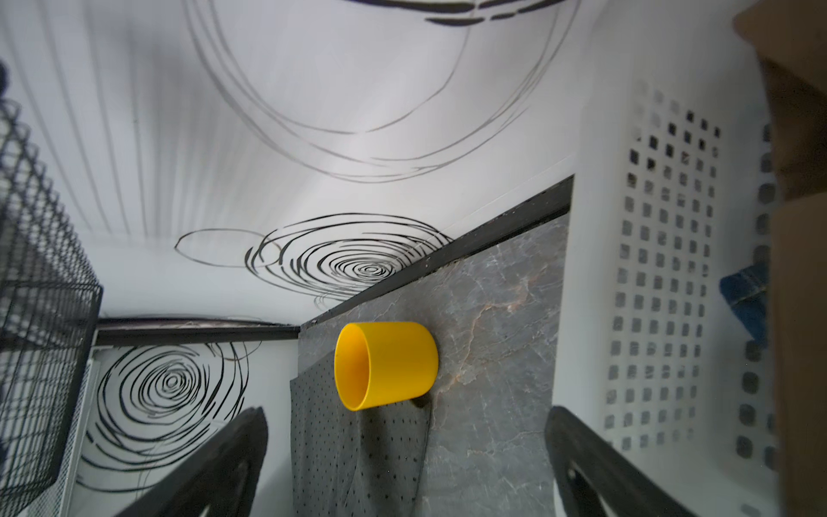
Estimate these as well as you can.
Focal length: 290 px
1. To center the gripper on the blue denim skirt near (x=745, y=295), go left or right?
right
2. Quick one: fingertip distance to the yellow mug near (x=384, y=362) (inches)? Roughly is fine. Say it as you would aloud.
eight inches
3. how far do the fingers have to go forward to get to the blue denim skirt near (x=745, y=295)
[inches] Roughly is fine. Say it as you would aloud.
three inches
